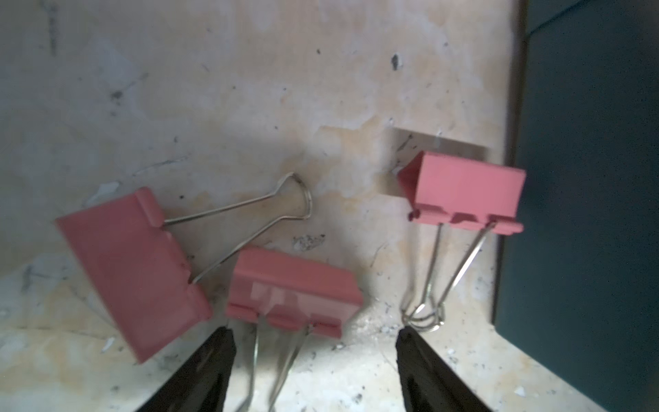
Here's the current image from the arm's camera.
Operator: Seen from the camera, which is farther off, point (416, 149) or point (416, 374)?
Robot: point (416, 149)
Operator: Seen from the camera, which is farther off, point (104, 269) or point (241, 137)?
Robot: point (241, 137)
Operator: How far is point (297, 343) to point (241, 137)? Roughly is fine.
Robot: 89 millimeters
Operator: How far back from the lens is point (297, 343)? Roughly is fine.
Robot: 106 millimeters
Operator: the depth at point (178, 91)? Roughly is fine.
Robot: 90 millimeters
